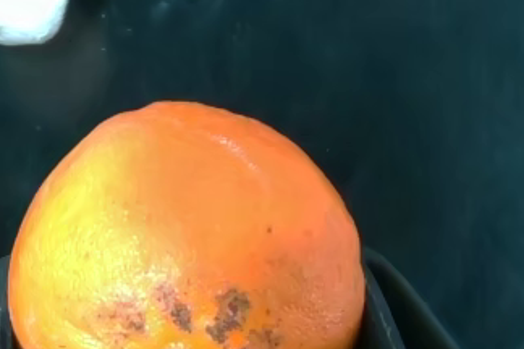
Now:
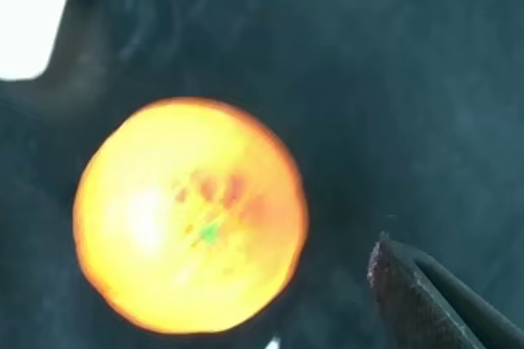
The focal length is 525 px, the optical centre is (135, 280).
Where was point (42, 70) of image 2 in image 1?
[53, 32]
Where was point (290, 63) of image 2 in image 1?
[360, 25]
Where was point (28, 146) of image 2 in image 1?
[32, 131]
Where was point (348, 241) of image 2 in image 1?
[419, 247]
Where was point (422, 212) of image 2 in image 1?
[506, 210]
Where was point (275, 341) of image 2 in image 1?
out of view
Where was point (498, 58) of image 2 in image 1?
out of view
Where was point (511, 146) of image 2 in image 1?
out of view
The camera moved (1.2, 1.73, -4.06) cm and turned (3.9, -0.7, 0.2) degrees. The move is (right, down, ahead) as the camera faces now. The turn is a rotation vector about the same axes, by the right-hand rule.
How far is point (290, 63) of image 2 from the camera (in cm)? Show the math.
Match in image 1: (360, 25)
Lens distortion: small
Without the rotation = (360, 25) rotated by (-3.9, 0.7, -0.2) degrees = (360, 66)
Shift in x = 360 − 290 = 70 px
Pixels from centre = 360 − 135 = 225 px
Depth = (focal length × move right − pixels from centre × move ahead) / shift = (525 × 1.2 − 225 × (-4.06)) / 70 = (630 − (-913.5)) / 70 = 1543.5 / 70 = 22.1 cm
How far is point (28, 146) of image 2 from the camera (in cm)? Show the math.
Match in image 1: (32, 131)
Lens distortion: small
Without the rotation = (32, 131) rotated by (-3.9, 0.7, -0.2) degrees = (40, 170)
Shift in y = 170 − 146 = 24 px
Pixels from centre = 170 − 280 = -110 px
Depth = (focal length × move down − pixels from centre × move ahead) / shift = (525 × 1.73 − (-110) × (-4.06)) / 24 = (908.25 − 446.6) / 24 = 461.65 / 24 = 19.2 cm
